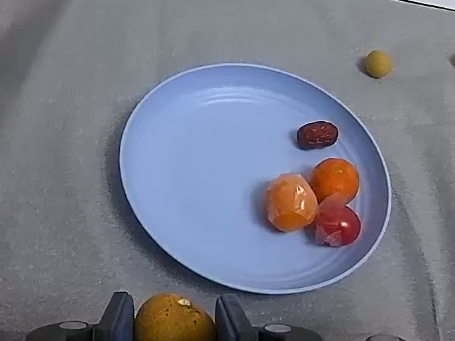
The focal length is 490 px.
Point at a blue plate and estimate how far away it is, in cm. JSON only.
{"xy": [203, 146], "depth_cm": 37.1}
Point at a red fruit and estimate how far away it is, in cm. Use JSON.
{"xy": [336, 220], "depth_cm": 32.3}
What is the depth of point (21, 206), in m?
0.323
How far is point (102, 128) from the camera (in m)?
0.375
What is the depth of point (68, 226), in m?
0.319
